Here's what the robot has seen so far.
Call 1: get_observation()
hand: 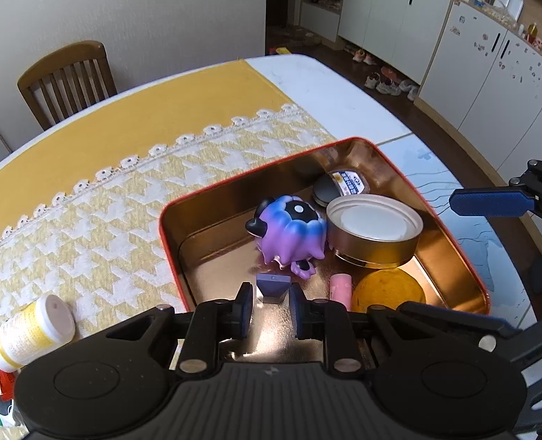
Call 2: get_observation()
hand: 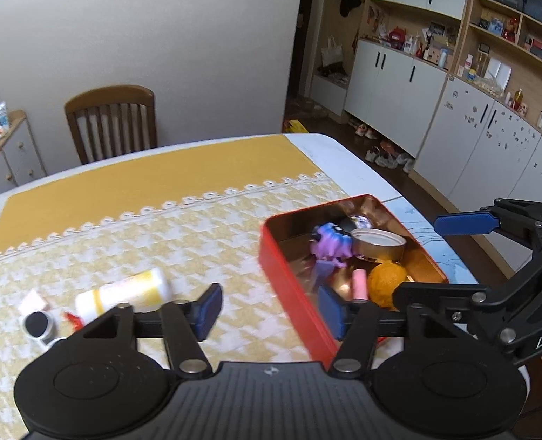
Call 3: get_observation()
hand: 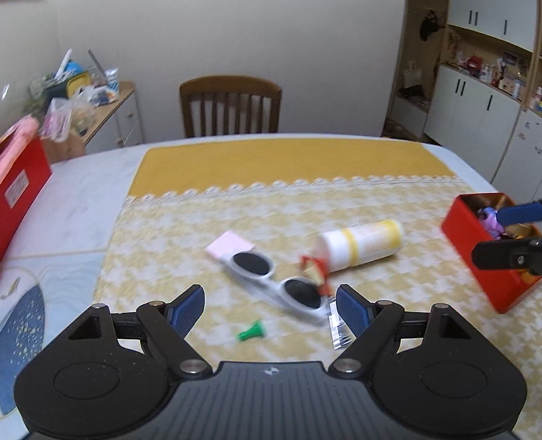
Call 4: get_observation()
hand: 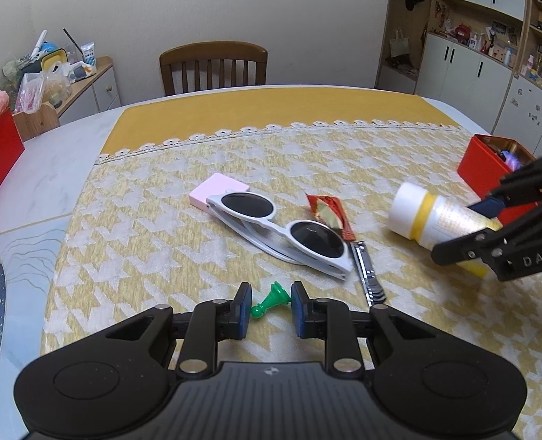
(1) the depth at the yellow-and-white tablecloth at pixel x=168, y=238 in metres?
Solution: Approx. 0.209 meters
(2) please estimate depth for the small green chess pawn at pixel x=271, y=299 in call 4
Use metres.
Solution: Approx. 0.161 meters
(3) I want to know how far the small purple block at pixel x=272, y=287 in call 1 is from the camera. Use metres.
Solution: Approx. 0.158 meters
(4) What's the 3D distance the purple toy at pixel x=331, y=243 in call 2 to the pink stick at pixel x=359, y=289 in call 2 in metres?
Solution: Approx. 0.065 meters
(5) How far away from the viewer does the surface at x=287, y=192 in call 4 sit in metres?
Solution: Approx. 0.254 meters
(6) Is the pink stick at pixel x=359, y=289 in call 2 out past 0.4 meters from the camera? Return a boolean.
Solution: False
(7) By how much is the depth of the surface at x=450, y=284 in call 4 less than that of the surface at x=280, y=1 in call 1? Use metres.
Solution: 1.914 meters
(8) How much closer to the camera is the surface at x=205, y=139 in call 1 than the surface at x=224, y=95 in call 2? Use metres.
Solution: 0.852 meters
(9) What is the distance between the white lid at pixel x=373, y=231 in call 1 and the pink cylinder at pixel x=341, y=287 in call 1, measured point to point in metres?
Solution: Approx. 0.046 meters
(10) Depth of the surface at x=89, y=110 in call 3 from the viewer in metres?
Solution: Approx. 0.562 meters
